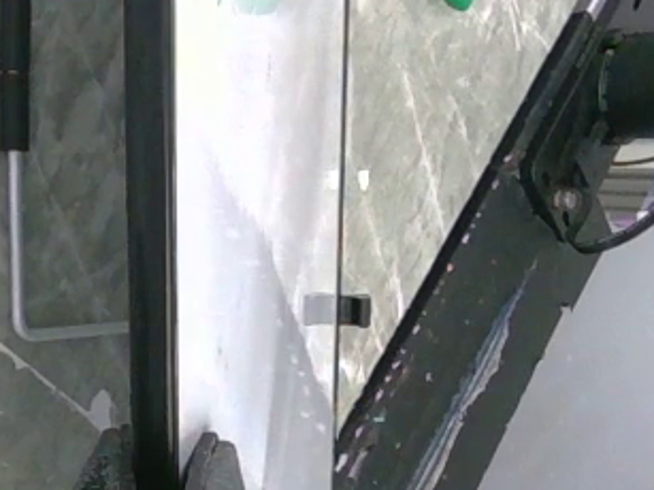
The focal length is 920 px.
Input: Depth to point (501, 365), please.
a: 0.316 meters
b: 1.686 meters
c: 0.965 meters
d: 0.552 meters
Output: d
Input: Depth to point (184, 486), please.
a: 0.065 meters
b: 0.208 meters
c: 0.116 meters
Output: c
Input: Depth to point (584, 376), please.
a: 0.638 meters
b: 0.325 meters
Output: a
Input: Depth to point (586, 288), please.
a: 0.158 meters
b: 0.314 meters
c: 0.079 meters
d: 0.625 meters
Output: d
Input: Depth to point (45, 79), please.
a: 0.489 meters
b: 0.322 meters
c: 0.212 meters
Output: b
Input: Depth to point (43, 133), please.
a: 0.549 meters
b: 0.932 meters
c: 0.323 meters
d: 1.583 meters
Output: c
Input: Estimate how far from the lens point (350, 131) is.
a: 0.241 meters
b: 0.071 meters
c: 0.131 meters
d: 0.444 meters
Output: d
